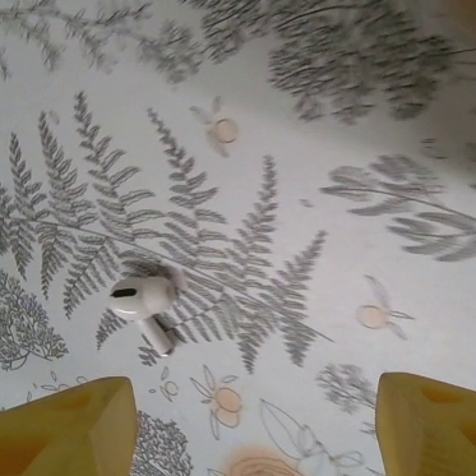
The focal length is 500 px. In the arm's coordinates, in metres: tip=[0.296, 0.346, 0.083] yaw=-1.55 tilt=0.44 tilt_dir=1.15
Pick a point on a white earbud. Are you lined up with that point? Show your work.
White earbud: at (137, 297)
Going straight down, the gripper lands at: (339, 271)
Error right in the image ≈ -0.068 m
Error up in the image ≈ -0.015 m
Image right, in the arm's axes = (cos(yaw), sin(yaw)) = (cos(-1.55), sin(-1.55)) = (0.021, -1.000)
Image up, in the arm's axes = (-sin(yaw), cos(yaw)) = (1.000, 0.021)
Move = error right × image right + error up × image up = -0.068 × (0.021, -1.000) + (-0.015) × (1.000, 0.021) = (-0.016, 0.068) m
Target = tip + move = (0.296, 0.346) + (-0.016, 0.068) = (0.280, 0.414) m
Distance to move = √((-0.016)² + 0.068²) = 0.070 m
Lined up (within 0.02 m)? 0.070 ≥ 0.02, so no
